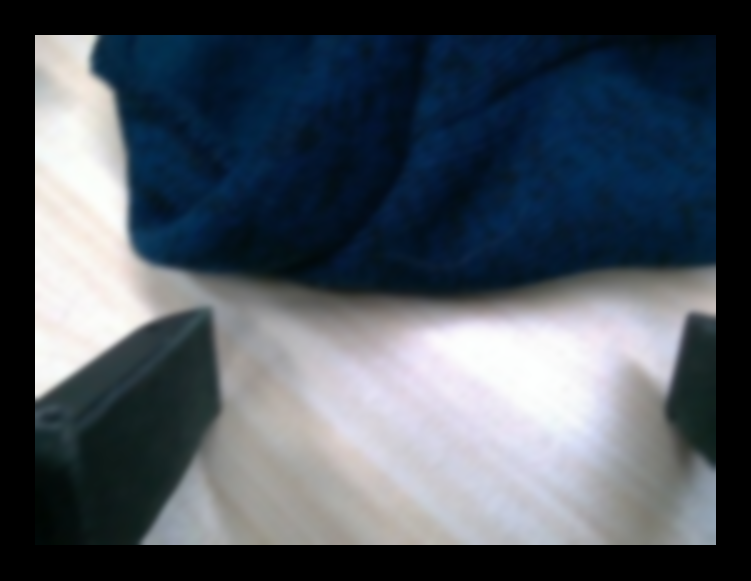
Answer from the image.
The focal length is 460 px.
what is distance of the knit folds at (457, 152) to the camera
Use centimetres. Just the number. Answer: 9.8
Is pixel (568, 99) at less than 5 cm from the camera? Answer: no
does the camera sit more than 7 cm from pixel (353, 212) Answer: yes
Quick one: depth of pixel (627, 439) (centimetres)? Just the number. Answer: 9.3
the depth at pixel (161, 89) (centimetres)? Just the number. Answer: 10.9
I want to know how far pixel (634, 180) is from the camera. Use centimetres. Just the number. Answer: 9.4
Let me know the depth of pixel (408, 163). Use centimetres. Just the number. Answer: 9.9
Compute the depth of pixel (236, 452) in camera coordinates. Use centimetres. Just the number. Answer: 9.6
